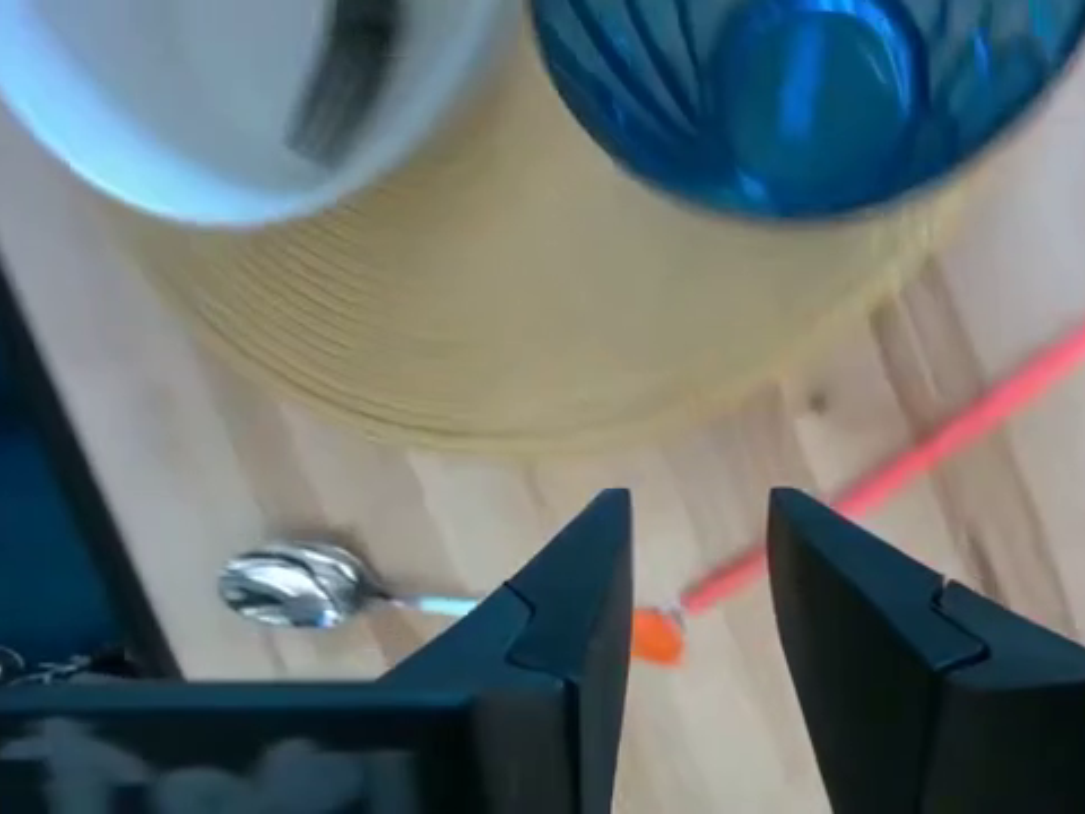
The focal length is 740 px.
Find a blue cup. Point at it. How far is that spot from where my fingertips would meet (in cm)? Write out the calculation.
Where the fingertips would meet: at (716, 527), depth: about 10.9 cm
Blue cup: at (819, 93), depth: about 21.3 cm
Forward = object depth - fingertip depth = 21.3 - 10.9 = 10.4 cm
Right of the fingertips: about 4.0 cm
Down from the fingertips: about -10.8 cm
Distance = sqrt(forward^2 + right^2 + down^2) = sqrt(10.4^2 + 4.0^2 + (-10.8)^2) = 15.5 cm
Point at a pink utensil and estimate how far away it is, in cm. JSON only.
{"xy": [1065, 356], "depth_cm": 21.1}
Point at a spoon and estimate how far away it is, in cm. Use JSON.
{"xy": [299, 586], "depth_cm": 27.3}
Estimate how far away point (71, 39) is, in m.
0.22
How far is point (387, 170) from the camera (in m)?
0.25
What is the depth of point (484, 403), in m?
0.26
